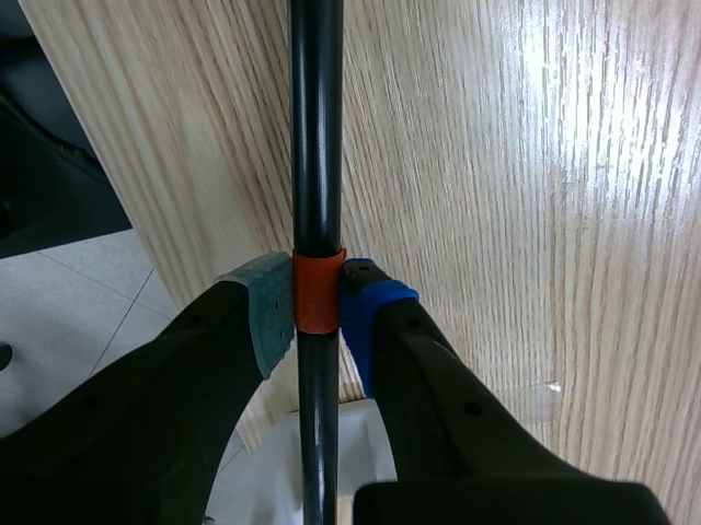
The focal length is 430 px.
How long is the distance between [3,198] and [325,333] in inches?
13.42

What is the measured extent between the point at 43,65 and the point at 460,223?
298 mm

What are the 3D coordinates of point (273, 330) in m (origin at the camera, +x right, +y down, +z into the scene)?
(-0.021, 0.018, 0.107)

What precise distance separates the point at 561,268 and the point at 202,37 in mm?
119

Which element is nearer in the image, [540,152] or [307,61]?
[307,61]

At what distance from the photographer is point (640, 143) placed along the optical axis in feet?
0.376

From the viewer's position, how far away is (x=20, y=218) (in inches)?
13.22

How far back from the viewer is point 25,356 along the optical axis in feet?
3.293

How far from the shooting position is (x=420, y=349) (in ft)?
0.263

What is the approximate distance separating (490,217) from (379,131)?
4.1 cm

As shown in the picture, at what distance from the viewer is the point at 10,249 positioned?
364 millimetres

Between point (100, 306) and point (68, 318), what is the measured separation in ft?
0.297

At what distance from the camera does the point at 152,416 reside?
6.4cm

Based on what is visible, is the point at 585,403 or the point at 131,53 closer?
the point at 131,53

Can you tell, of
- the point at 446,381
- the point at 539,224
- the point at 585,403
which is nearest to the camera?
the point at 446,381

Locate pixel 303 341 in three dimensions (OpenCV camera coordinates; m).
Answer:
(-0.015, 0.023, 0.118)

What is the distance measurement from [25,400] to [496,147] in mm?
1358

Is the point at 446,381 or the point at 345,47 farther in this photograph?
the point at 345,47

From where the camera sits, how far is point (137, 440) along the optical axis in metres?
0.060

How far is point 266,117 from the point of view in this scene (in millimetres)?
111

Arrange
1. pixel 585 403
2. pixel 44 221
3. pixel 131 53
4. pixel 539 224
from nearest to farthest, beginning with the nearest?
pixel 131 53 → pixel 539 224 → pixel 585 403 → pixel 44 221

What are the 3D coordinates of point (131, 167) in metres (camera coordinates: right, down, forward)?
(-0.062, -0.025, 0.117)

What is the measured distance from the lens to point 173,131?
0.369ft
